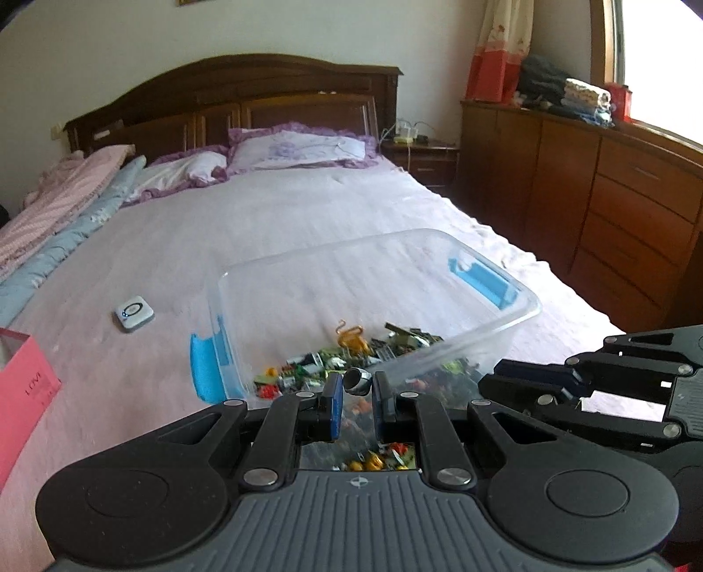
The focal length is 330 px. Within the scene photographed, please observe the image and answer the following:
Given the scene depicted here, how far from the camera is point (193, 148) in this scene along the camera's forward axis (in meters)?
1.474

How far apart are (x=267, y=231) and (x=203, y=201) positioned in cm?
45.2

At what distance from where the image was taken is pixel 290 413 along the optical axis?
0.088 m

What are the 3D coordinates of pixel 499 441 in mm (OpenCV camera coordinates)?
(34, 33, 68)

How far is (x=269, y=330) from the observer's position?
45.2 cm

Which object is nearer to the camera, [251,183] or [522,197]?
[251,183]

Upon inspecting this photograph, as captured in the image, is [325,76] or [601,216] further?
[325,76]

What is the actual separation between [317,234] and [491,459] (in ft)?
2.351

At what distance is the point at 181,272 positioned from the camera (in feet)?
1.978

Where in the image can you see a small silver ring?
(357, 381)

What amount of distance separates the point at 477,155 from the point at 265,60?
1.378 metres

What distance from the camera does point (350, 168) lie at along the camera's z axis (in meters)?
1.356

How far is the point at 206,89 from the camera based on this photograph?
140.9cm

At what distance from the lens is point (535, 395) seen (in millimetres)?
140

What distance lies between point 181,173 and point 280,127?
588 mm

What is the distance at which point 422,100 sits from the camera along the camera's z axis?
1.775 meters

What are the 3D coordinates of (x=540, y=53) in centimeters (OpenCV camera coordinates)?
(107.8, -147.7, 131.0)

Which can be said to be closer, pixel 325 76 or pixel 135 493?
pixel 135 493
